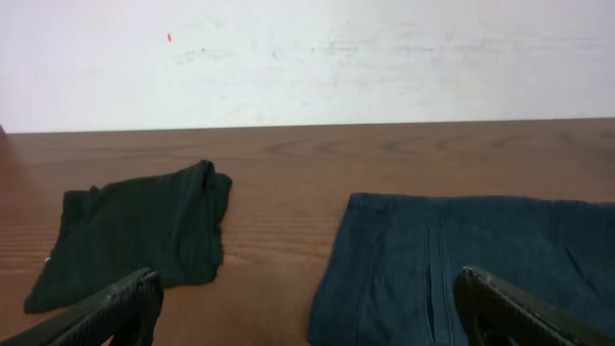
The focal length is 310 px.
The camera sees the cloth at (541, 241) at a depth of 33.2cm.
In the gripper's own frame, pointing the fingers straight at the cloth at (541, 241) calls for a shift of 24.8cm to the right and 14.0cm down.
